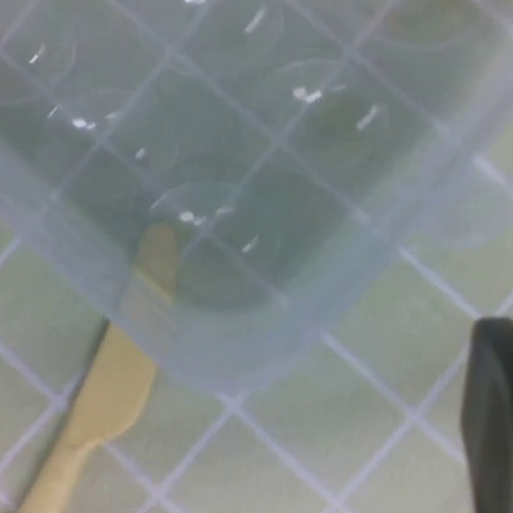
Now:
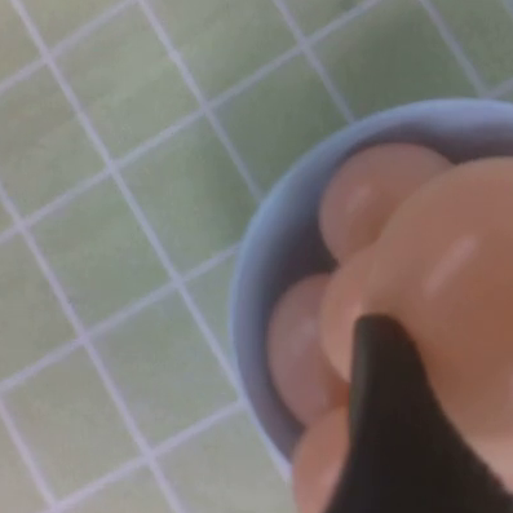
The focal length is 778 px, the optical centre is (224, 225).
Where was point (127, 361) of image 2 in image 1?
out of view
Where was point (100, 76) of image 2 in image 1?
out of view
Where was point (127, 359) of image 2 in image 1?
out of view
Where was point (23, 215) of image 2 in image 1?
out of view
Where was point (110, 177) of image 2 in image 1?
out of view
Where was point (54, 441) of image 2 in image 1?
out of view
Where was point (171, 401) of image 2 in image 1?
out of view
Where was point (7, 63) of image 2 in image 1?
out of view
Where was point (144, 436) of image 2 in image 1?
out of view
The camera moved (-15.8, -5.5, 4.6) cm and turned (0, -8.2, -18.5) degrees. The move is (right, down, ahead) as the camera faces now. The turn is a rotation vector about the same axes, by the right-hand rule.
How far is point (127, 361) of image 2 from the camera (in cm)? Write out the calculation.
In image 1: out of view, so can't triangulate
Depth by eye ≈ 28.7 cm
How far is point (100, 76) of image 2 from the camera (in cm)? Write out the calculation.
In image 1: out of view, so can't triangulate
Depth by eye ≈ 29.5 cm
